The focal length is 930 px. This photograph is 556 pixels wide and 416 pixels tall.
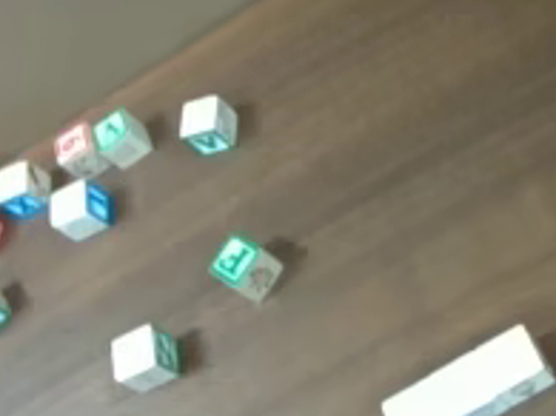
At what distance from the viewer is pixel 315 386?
58.0cm

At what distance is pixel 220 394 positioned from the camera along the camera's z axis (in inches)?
24.16

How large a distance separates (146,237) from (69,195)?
0.226 ft

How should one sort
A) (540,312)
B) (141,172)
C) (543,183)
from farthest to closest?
1. (141,172)
2. (543,183)
3. (540,312)

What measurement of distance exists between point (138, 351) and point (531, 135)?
0.29m

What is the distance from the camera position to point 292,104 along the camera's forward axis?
698 millimetres

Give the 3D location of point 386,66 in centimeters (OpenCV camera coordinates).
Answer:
(8.0, -10.3, 66.8)

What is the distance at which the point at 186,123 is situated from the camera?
700 millimetres

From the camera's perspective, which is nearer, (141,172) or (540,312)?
(540,312)

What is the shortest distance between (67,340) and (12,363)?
4.8 cm

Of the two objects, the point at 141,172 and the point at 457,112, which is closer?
the point at 457,112

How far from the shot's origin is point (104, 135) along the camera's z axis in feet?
2.42

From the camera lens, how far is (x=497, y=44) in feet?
2.05

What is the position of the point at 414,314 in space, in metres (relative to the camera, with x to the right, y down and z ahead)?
(0.085, 0.065, 0.566)

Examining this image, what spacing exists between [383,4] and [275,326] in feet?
0.85

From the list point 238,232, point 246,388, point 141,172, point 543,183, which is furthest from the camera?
point 141,172

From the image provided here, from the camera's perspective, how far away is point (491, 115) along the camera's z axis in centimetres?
60.2

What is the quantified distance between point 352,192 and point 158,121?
0.663 ft

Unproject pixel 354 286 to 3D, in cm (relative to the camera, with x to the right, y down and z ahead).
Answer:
(5.1, 5.0, 59.7)

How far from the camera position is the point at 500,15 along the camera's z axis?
63.6 cm

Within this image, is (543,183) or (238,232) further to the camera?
(238,232)

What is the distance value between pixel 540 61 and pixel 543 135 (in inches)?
2.32

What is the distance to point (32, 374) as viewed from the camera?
705mm
